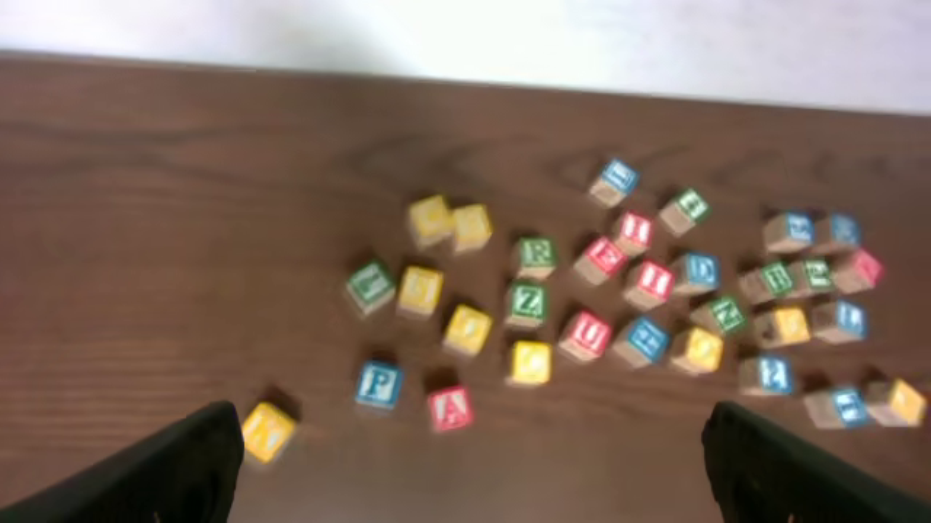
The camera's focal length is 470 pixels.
[request] With the origin at the green-lettered cube at pixel (x=370, y=285) and x increasing to the left in the image, is the yellow block at pixel (x=531, y=350)'s x coordinate negative or positive?
[reply] Negative.
[request] Reading the picture as a north-up map, is the yellow cube at pixel (x=269, y=427) further north than the green-lettered cube at pixel (x=370, y=285)?
[reply] No.
[request] If I poke the yellow cube at pixel (x=269, y=427) on its right side, will it slide toward the centre of the photo?
[reply] No.
[request] In image coordinates where y increases downward, which object has the bigger y value: the yellow cube at pixel (x=269, y=427) or the green-lettered cube at pixel (x=370, y=285)?
[reply] The yellow cube.
[request] Reading the scene right to left like a line of text, which comes first, the green-lettered cube at pixel (x=370, y=285) or the yellow block at pixel (x=531, y=350)?
[reply] The yellow block.
[request] Which side should I shove the yellow cube at pixel (x=269, y=427) from, left or right, so it slides out of the frame across the closer side edge?
[reply] Right.
